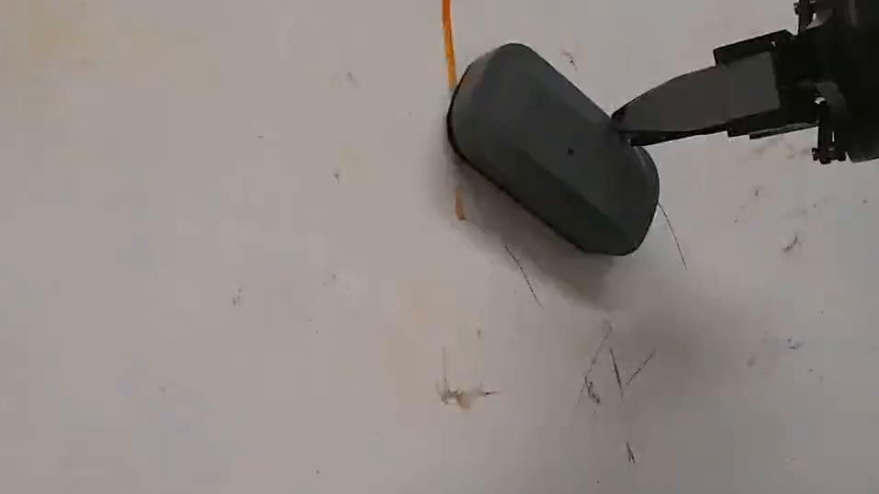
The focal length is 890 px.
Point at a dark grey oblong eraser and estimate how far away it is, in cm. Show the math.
Position in the image: (528, 128)
Opposite edges: (516, 201), (595, 104)
Apparent span = √((595 - 516)² + (201 - 104)²) = 125 px
Actual span ≈ 6.1 cm
Distance = focal length × actual span / apparent span = 890 × 6.1 / 125 = 43.4 cm
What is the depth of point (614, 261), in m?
0.465
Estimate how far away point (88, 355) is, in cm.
32.7
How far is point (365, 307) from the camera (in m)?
0.388
